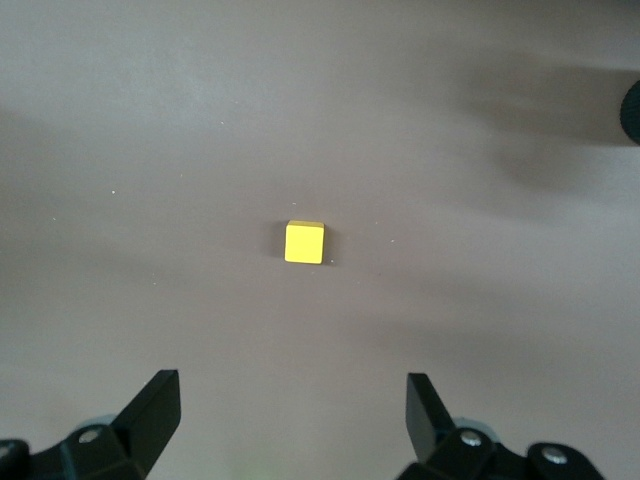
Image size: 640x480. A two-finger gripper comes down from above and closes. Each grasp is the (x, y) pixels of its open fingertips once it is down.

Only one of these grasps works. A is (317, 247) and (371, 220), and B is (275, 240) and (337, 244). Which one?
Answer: B

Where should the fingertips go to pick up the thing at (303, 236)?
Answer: [[281, 238], [330, 240]]

